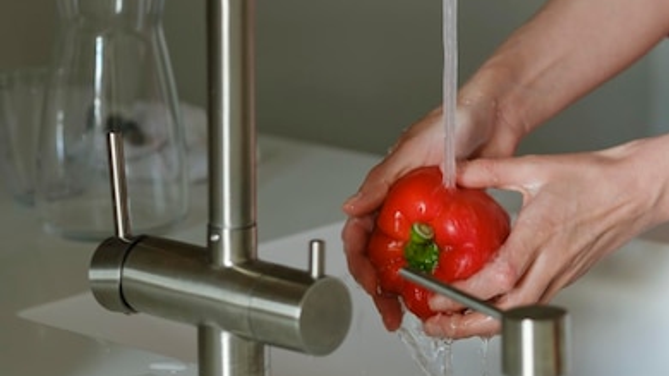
The camera's distance to the glass carafe comes out to 1.99 m.
The physical width of the red bell pepper at <433, 234> comes out to 0.09 m.
